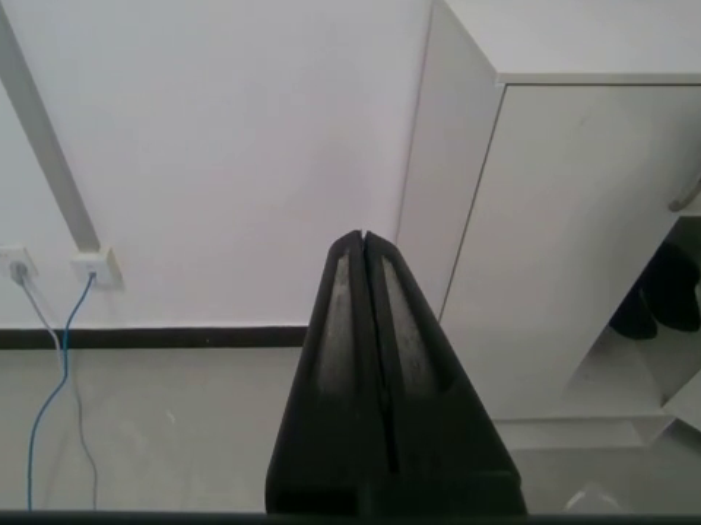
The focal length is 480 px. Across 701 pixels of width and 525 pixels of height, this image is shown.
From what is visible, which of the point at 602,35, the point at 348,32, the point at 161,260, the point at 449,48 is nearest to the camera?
the point at 602,35

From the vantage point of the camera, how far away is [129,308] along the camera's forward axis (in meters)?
1.113

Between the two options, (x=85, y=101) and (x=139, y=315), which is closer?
(x=85, y=101)

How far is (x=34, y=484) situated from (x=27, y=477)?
0.086 feet

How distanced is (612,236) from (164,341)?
101.1 centimetres

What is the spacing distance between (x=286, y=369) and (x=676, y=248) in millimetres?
878

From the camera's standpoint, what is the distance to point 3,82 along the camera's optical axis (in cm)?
71.1

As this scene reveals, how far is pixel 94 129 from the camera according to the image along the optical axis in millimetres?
796

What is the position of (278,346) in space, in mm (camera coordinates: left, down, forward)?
(189, 217, 1229)

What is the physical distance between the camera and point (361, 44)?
74.0 centimetres

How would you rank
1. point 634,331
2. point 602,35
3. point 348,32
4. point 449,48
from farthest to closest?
point 634,331 → point 348,32 → point 449,48 → point 602,35

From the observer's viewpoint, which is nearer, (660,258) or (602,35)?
(602,35)

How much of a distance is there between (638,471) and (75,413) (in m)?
1.297

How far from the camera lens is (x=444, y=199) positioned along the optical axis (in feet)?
2.182

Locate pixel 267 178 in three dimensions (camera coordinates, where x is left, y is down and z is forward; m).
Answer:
(0.156, -0.157, 0.895)

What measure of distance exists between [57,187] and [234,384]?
59.2 centimetres

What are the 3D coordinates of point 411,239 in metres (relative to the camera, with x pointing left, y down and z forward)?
(-0.107, -0.040, 0.872)

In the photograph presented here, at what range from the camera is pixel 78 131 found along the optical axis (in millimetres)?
798

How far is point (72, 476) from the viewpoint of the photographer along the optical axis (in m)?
0.992

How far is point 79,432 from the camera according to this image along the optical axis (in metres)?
1.055

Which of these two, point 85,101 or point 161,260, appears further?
point 161,260

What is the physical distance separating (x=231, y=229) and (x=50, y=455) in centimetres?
65.3

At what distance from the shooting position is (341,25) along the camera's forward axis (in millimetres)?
722
